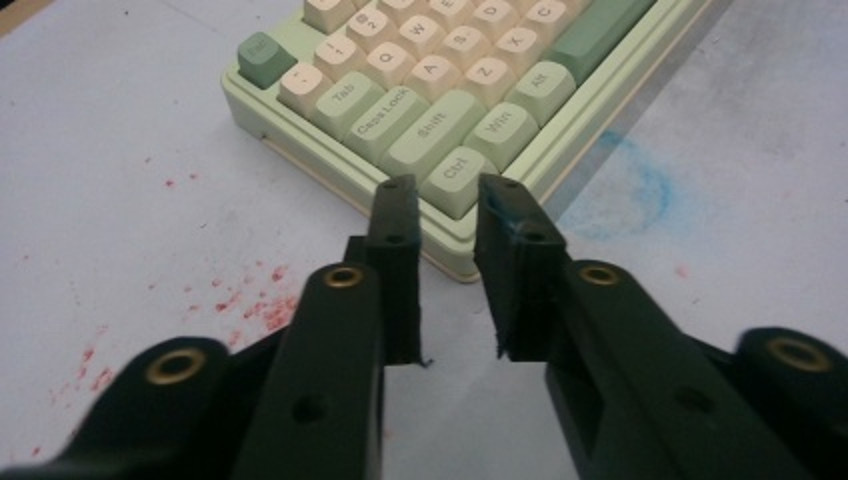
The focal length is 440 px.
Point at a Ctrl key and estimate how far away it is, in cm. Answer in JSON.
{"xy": [459, 179], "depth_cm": 14.0}
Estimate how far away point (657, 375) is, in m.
0.055
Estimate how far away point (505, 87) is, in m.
0.158
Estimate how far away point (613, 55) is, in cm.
16.2
